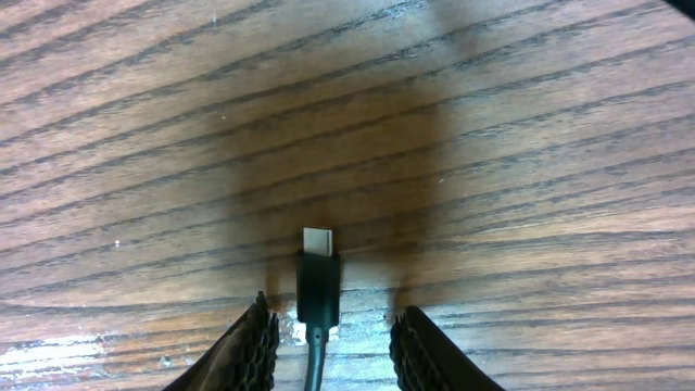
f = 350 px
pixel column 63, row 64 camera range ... 0.088 m
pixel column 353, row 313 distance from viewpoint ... 0.103 m
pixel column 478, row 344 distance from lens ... 0.103 m
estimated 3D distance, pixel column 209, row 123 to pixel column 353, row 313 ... 0.066 m
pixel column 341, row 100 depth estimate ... 0.087 m
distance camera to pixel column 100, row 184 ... 0.097 m
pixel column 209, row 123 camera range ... 0.090 m
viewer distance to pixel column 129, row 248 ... 0.102 m
